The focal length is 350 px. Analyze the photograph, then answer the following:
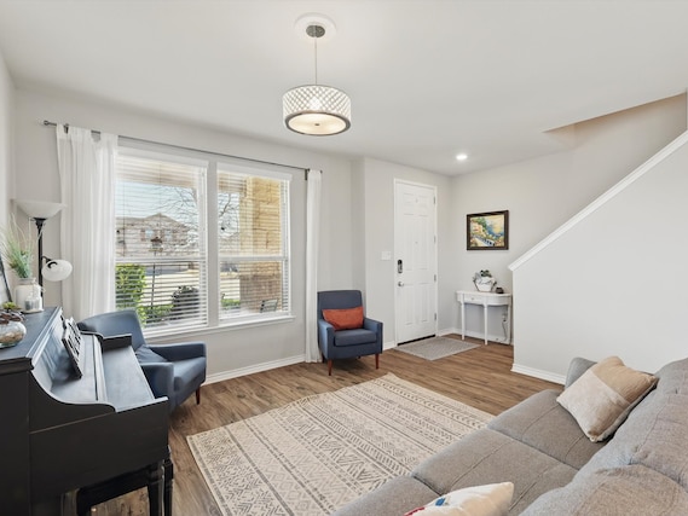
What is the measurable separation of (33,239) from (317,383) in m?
2.70

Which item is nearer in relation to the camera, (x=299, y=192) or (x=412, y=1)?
(x=412, y=1)

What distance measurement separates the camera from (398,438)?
99.1 inches

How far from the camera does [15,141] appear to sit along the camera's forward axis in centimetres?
277

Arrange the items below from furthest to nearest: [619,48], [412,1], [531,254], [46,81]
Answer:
[531,254]
[46,81]
[619,48]
[412,1]

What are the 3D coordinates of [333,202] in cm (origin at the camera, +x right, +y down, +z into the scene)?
(-14, -73, 459)

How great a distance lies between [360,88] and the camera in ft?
9.04

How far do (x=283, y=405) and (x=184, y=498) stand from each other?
3.91ft

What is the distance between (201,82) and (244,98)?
0.36 meters

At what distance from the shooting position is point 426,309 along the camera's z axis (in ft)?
17.7

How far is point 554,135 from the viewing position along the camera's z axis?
3896 millimetres

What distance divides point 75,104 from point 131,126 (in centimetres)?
40

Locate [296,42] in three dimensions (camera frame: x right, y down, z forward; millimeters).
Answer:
(-287, -1321, 2167)

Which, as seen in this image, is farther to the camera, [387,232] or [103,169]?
[387,232]

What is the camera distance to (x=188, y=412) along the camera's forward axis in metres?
2.98

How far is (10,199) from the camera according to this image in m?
2.65

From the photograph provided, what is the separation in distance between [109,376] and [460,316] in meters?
5.03

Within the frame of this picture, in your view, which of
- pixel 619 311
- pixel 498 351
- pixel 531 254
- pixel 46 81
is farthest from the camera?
pixel 498 351

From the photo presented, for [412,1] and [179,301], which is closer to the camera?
[412,1]

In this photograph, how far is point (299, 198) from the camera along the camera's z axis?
14.0 feet

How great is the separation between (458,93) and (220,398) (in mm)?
3376

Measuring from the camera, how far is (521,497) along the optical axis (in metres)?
1.21

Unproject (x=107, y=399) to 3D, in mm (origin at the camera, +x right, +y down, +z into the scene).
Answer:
(-995, 595, 1512)
